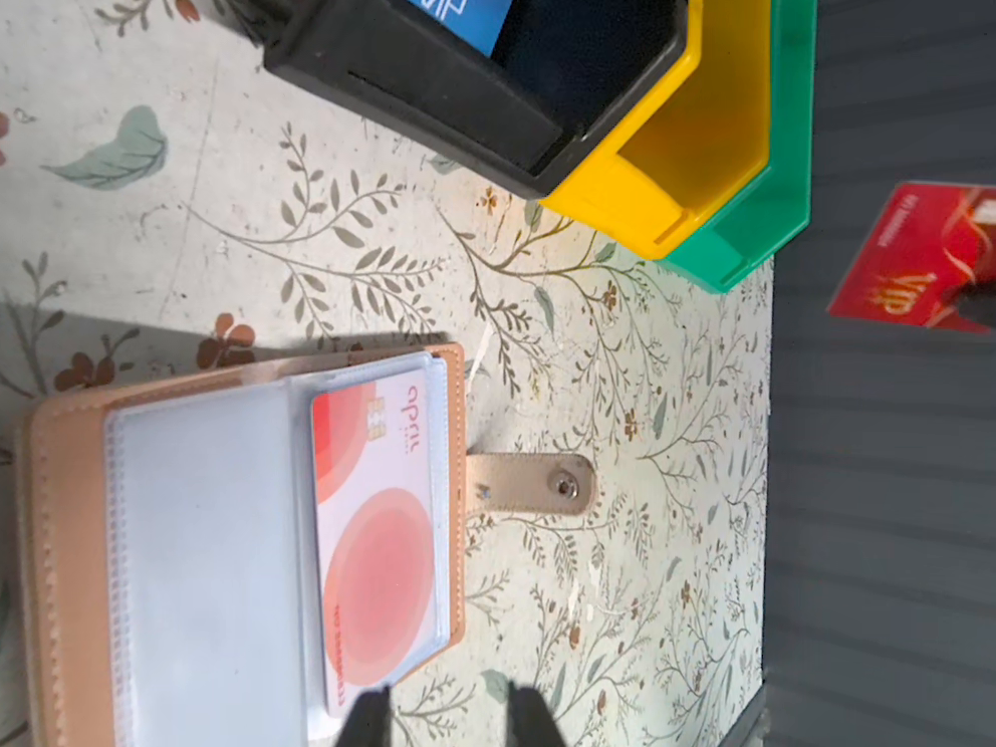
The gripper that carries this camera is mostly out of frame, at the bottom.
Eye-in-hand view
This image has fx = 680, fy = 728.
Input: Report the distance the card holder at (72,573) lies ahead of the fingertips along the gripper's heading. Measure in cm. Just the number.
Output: 2.2
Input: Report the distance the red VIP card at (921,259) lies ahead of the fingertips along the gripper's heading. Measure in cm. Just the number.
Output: 14.6
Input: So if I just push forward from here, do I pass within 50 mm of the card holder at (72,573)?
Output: No.
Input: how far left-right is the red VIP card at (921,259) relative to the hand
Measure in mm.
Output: right: 157
